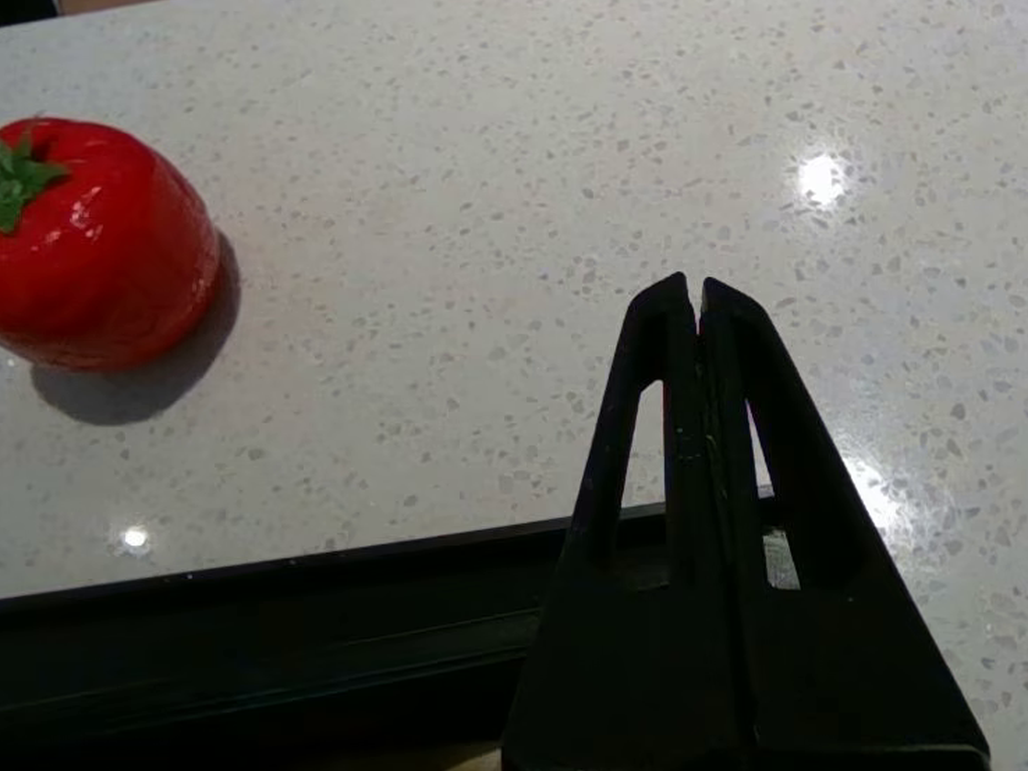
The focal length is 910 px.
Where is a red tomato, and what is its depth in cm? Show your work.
Position in the image: (71, 242)
Edges: (6, 347), (143, 142)
Apparent span = sqrt((143 - 6)**2 + (347 - 142)**2) = 247 px
Actual span ~ 7.1 cm
Depth = focal length * actual span / apparent span = 910 * 7.1 / 247 = 26.2 cm
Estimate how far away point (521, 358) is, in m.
0.271
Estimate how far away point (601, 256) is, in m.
0.280
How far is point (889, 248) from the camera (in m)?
0.260
